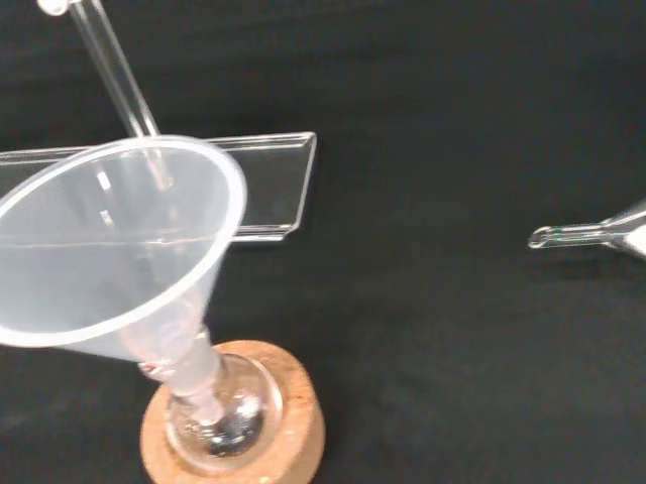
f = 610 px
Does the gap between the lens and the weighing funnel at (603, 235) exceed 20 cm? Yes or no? Yes
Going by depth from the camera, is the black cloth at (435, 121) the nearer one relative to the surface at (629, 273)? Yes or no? No
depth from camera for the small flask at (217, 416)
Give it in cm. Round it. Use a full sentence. Looking through the camera, the small flask at (217, 416) is about 26 cm away.
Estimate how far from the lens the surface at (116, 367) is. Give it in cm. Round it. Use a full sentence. The distance from the camera to the surface at (116, 367) is 34 cm.
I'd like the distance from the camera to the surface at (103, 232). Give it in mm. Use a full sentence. The distance from the camera to the surface at (103, 232) is 229 mm.
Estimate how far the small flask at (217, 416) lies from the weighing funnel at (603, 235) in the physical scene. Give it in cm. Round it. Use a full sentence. A string stretched from the weighing funnel at (603, 235) to the small flask at (217, 416) would measure 22 cm.
